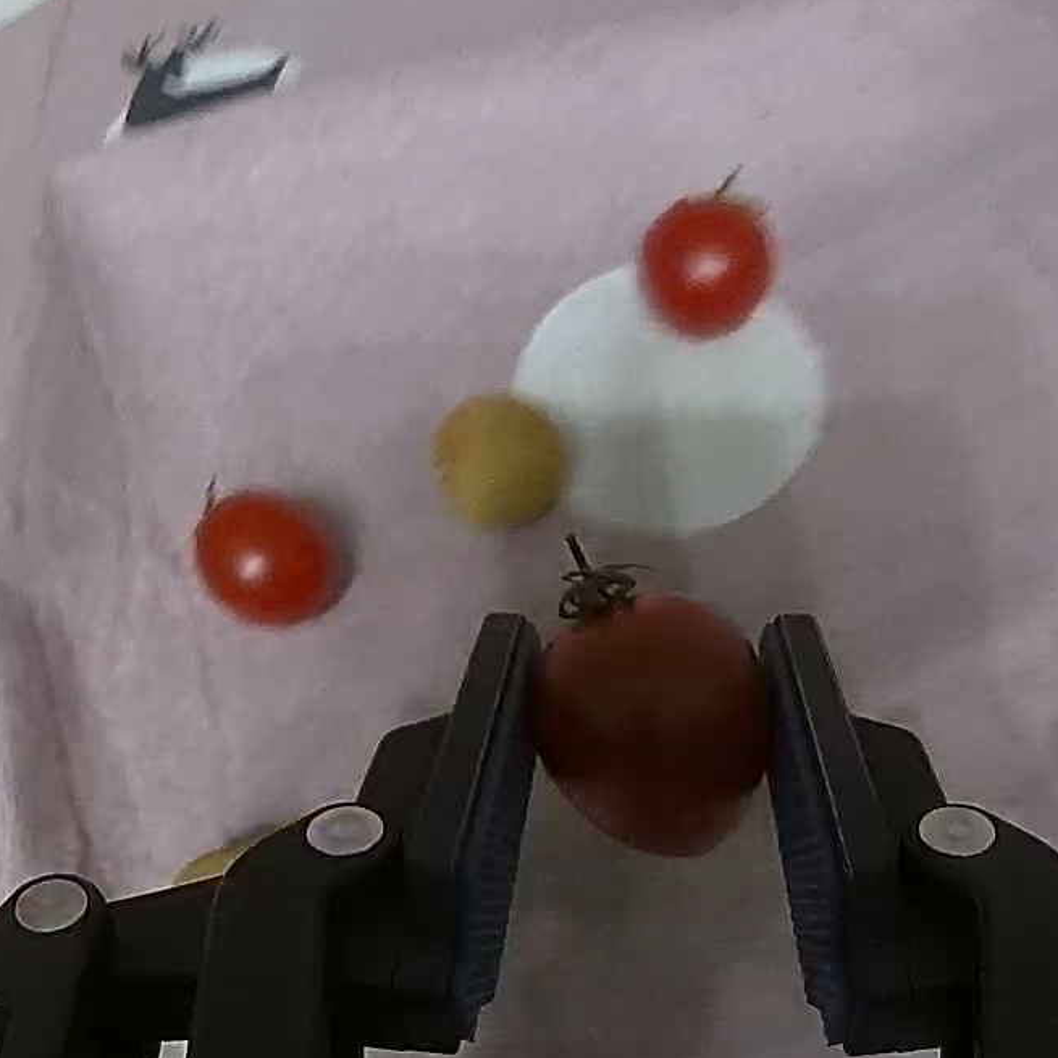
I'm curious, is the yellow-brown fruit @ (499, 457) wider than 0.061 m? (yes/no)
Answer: no
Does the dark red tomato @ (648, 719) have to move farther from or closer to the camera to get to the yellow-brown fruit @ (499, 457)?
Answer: farther
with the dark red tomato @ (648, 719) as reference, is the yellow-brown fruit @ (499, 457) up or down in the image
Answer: up
